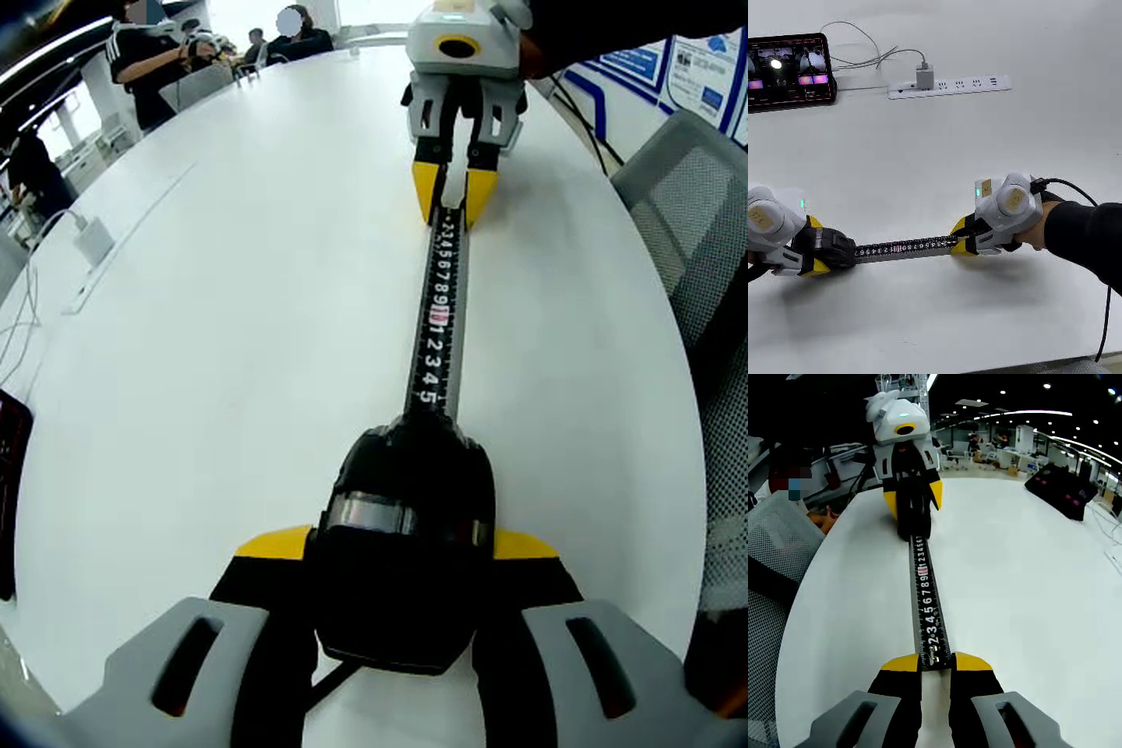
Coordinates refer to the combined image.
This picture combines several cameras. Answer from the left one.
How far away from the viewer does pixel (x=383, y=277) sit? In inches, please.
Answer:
8.5in
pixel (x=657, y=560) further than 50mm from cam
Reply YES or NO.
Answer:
YES
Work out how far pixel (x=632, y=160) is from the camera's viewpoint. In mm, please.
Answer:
228mm
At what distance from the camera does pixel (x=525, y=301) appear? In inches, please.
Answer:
7.8in
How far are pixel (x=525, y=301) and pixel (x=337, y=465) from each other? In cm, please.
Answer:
15.6cm
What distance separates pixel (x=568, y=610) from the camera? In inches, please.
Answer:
2.0in
